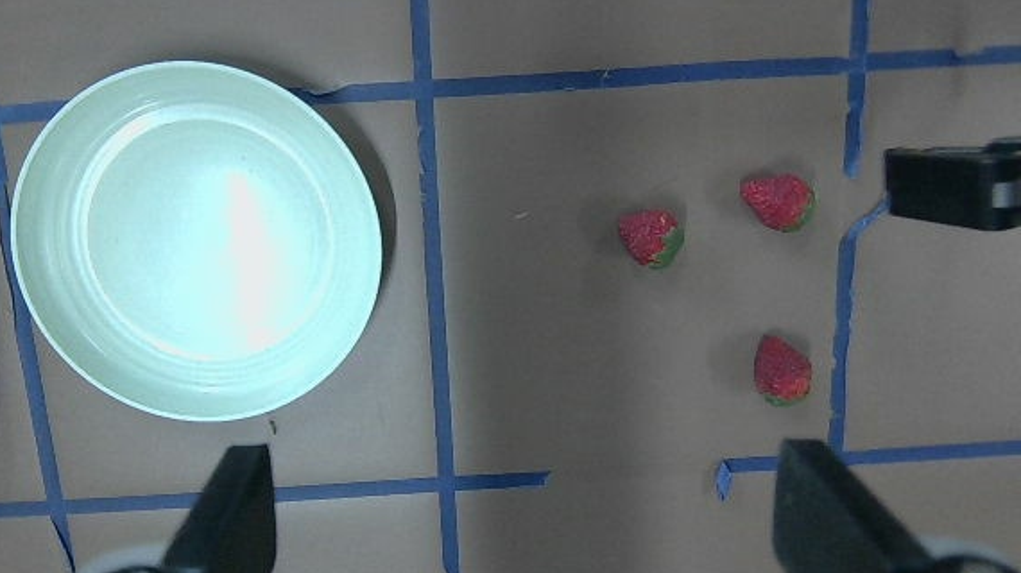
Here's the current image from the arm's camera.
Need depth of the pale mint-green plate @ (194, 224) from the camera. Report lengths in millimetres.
approximately 466 millimetres

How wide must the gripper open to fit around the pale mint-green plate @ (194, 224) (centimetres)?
approximately 19.8 centimetres

